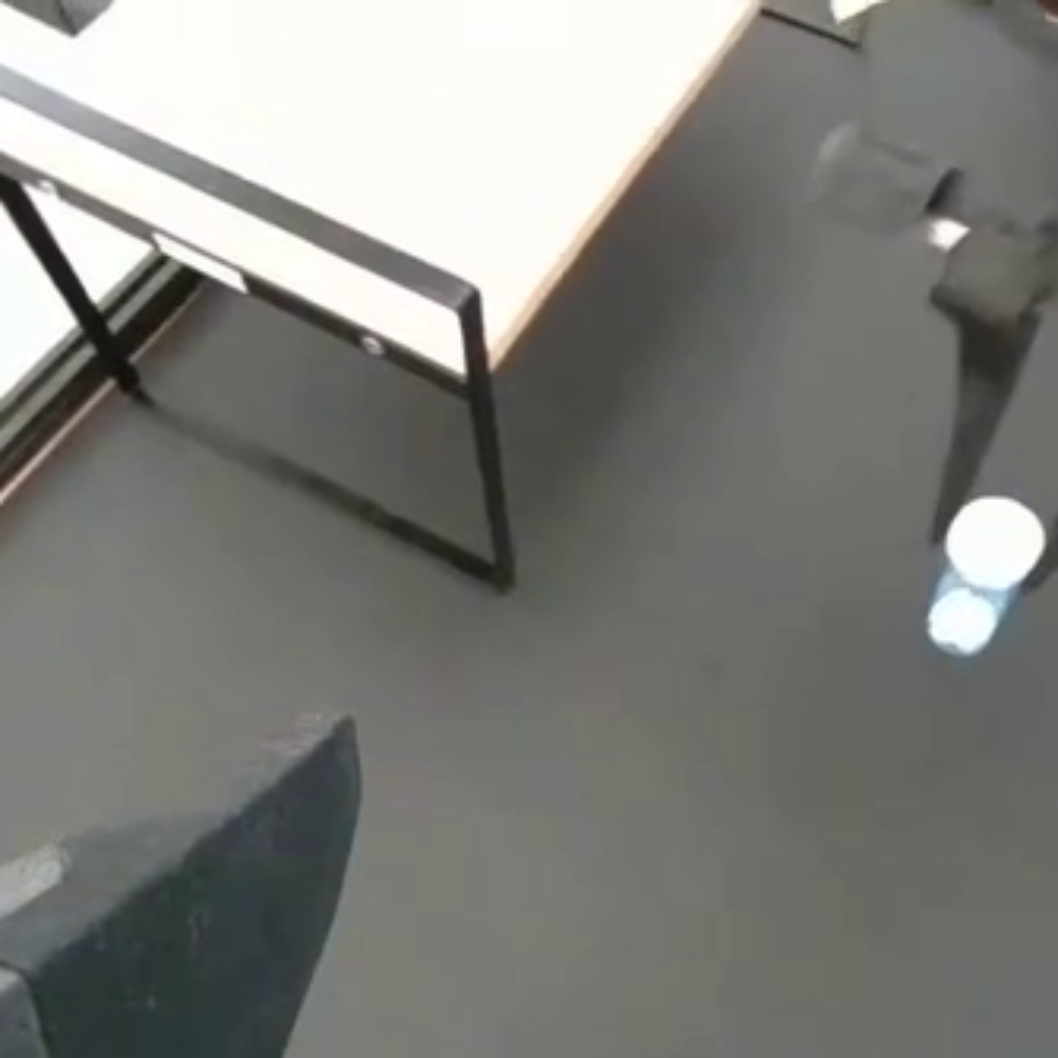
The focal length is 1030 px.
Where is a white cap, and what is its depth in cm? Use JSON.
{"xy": [999, 525], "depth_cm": 30.2}
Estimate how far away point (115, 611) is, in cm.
42.7
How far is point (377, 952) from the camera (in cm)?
37.4
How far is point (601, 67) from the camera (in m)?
0.36
